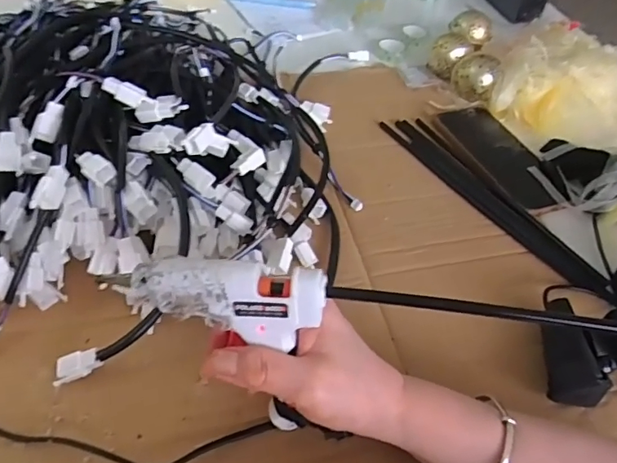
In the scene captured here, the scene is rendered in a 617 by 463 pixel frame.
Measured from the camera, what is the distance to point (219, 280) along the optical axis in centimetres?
26.3

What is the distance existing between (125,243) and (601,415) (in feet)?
1.183

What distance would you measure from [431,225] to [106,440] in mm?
326

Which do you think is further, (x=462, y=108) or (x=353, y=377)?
(x=462, y=108)

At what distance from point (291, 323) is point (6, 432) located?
213 mm

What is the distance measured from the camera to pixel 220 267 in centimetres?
26.4

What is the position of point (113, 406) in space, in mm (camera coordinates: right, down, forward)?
(-134, 120, 347)

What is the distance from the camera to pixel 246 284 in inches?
10.31

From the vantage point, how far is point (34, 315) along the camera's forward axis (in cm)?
38.9

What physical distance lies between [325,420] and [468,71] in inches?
19.59

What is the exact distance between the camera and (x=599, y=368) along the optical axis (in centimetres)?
34.7

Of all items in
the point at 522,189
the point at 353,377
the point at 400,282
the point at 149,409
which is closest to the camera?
the point at 353,377

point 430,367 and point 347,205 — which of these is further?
point 347,205

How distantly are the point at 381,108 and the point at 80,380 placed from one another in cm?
42.9

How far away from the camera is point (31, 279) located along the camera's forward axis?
370 mm

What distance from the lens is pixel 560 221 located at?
20.24 inches

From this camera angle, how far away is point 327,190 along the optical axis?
508 mm

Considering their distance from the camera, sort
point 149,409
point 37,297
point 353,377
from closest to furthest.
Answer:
1. point 353,377
2. point 149,409
3. point 37,297

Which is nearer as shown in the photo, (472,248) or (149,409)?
(149,409)

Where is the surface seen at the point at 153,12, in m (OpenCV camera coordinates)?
(-0.185, -0.260, 0.600)

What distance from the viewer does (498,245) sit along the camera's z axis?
0.468 m

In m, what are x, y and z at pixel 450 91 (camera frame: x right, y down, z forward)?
(0.178, -0.175, 0.633)

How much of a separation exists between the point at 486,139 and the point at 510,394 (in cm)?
36.3
